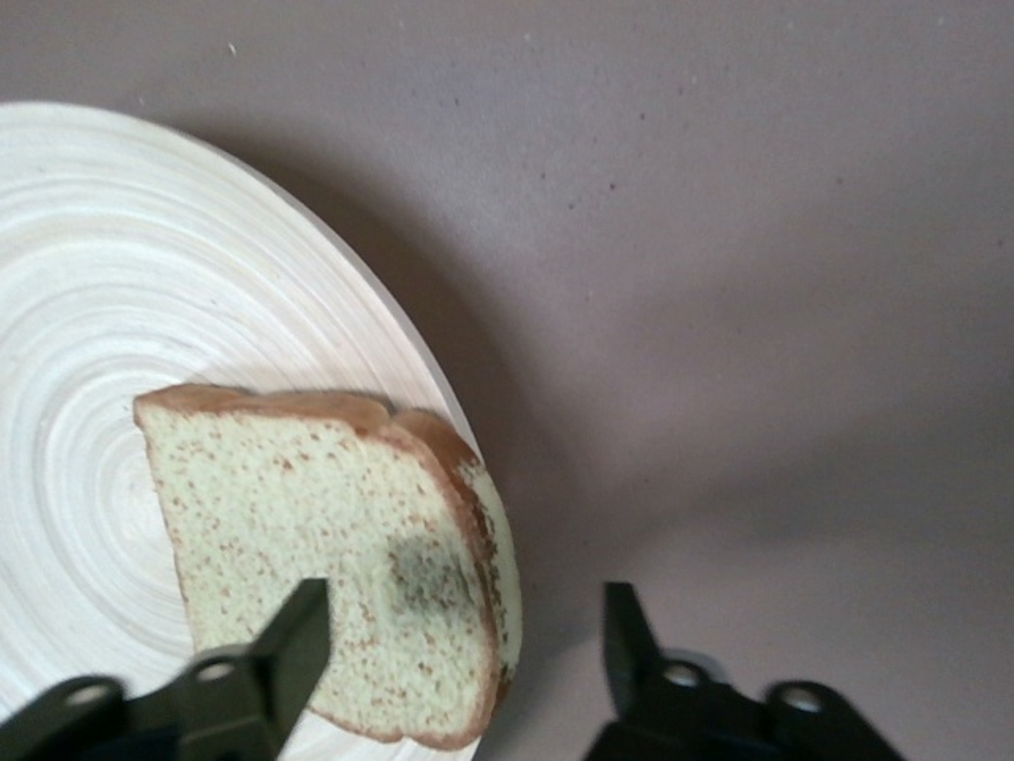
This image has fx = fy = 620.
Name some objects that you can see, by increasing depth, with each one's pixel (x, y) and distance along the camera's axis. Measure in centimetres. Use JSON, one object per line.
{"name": "bread slice", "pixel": [409, 531], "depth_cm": 17.4}
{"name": "white wooden plate", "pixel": [137, 256], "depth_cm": 21.2}

